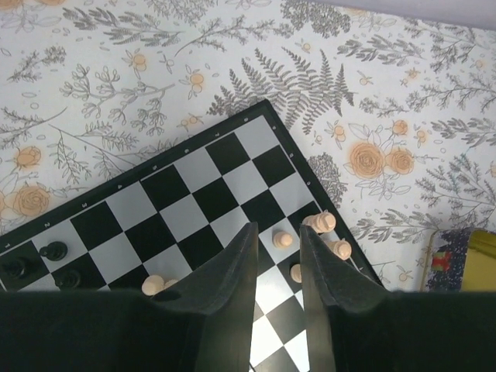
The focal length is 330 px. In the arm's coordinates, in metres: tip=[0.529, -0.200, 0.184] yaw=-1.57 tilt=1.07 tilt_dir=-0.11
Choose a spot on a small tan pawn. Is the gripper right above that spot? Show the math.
Small tan pawn: at (282, 240)
Spot straight below the gripper: (243, 243)
Gap right in the picture ~ 0.029 m
Gap up in the picture ~ 0.001 m
Picture right, in the arm's axes = (cos(yaw), sin(yaw)) = (cos(-1.57), sin(-1.57)) = (0.001, -1.000)
Picture up, in the arm's axes = (-sin(yaw), cos(yaw)) = (1.000, 0.001)
Move = gap right * picture right + gap up * picture up = 0.029 * (0.001, -1.000) + 0.001 * (1.000, 0.001) = (0.001, -0.029) m
Target = tip + move = (0.529, -0.200) + (0.001, -0.029) = (0.530, -0.229) m
Distance to move = sqrt(0.001**2 + (-0.029)**2) = 0.029 m
Lined up (within 0.02 m)? 0.029 >= 0.02, so no
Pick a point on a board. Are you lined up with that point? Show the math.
Board: at (147, 225)
Spot straight below the gripper: (243, 243)
Gap right in the picture ~ -0.085 m
Gap up in the picture ~ 0.013 m
Picture right, in the arm's axes = (cos(yaw), sin(yaw)) = (cos(-1.57), sin(-1.57)) = (0.001, -1.000)
Picture up, in the arm's axes = (-sin(yaw), cos(yaw)) = (1.000, 0.001)
Move = gap right * picture right + gap up * picture up = -0.085 * (0.001, -1.000) + 0.013 * (1.000, 0.001) = (0.013, 0.085) m
Target = tip + move = (0.529, -0.200) + (0.013, 0.085) = (0.542, -0.115) m
Distance to move = sqrt(0.013**2 + 0.085**2) = 0.086 m
Lined up (within 0.02 m)? 0.086 >= 0.02, so no
